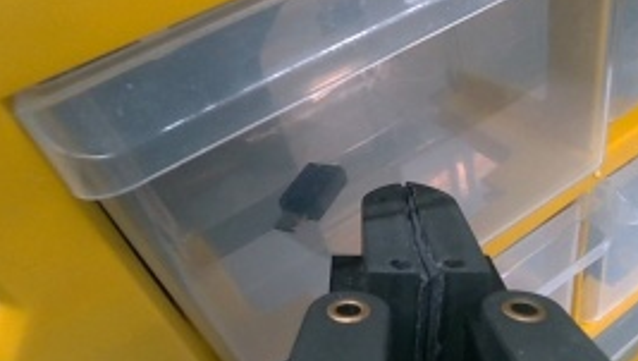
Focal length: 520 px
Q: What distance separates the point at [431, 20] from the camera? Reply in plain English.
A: The point at [431, 20] sits 82 millimetres from the camera.
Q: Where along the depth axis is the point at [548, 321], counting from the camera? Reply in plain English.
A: In camera coordinates, the point at [548, 321] has a depth of 69 millimetres.
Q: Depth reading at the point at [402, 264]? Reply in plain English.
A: The point at [402, 264] lies at roughly 84 millimetres from the camera.
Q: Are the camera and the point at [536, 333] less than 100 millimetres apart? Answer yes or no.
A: Yes
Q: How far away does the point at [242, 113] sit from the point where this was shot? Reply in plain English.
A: The depth at the point at [242, 113] is 76 millimetres.
